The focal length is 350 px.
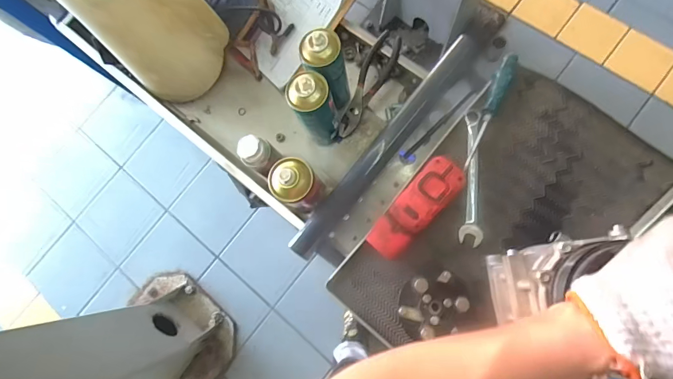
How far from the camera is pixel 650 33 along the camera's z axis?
1402 millimetres

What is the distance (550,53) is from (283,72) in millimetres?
1156

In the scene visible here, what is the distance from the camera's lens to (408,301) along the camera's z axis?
472 mm

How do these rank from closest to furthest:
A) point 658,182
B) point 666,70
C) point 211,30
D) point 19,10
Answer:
1. point 658,182
2. point 211,30
3. point 19,10
4. point 666,70

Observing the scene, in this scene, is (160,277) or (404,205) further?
(160,277)

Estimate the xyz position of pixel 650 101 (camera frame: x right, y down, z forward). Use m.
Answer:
(1.149, -0.320, 1.296)

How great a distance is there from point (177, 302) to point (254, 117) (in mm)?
938

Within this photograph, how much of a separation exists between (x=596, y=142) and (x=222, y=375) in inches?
52.86

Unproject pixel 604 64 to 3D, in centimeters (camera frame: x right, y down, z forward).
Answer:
(105.5, -49.2, 139.7)

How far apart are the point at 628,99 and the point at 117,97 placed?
200.6 centimetres

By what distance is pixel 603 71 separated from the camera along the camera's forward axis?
1346mm

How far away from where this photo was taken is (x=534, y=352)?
238 millimetres

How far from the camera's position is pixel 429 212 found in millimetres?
490

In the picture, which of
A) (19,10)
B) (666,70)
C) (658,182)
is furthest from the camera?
(666,70)

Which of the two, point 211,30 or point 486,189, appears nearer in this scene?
point 486,189

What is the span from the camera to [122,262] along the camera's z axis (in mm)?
1413

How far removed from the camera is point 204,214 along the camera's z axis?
4.495 feet

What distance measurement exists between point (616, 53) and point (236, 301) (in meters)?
1.75

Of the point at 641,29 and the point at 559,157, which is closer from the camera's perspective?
the point at 559,157

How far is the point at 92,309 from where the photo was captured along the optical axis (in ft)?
4.33

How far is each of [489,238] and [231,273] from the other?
1082mm

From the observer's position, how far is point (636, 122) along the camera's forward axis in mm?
1277

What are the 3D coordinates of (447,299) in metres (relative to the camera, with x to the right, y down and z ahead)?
(0.150, 0.148, 0.477)
